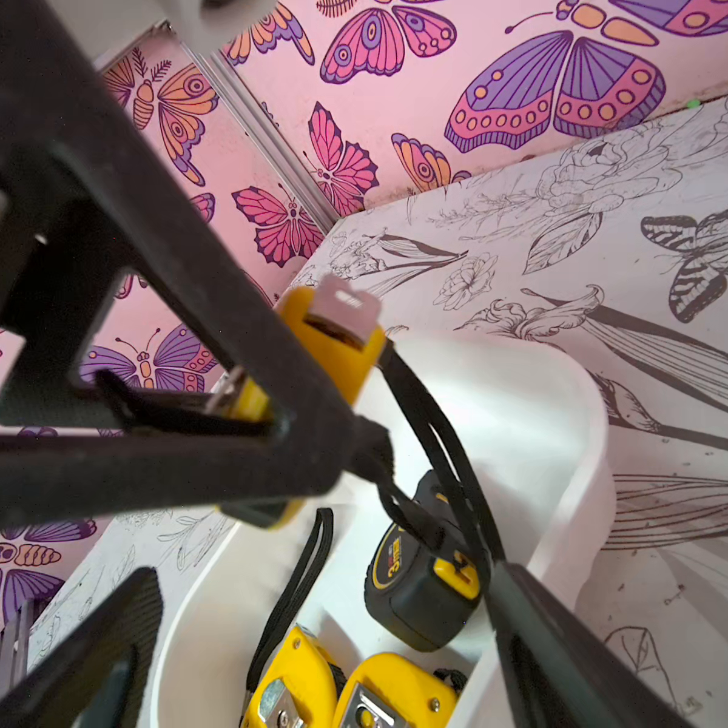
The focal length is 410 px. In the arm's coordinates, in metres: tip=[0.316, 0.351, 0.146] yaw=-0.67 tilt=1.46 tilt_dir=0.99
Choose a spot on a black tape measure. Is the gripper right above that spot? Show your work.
Black tape measure: pixel (423, 593)
Spot straight below the gripper: (464, 694)
Gap right in the picture ≈ -0.017 m
Gap up in the picture ≈ 0.042 m
Picture right, in the arm's axes = (cos(yaw), sin(yaw)) = (cos(-0.67), sin(-0.67)) = (0.784, -0.621)
Picture up, in the arm's axes = (-sin(yaw), cos(yaw)) = (0.621, 0.784)
Move = gap right · picture right + gap up · picture up = -0.017 · (0.784, -0.621) + 0.042 · (0.621, 0.784) = (0.013, 0.043) m
Goal = tip + move = (0.316, 0.351) + (0.013, 0.043) = (0.329, 0.394) m
Length of the move = √(0.013² + 0.043²) = 0.045 m
Lined up (within 0.02 m)? 0.045 ≥ 0.02, so no
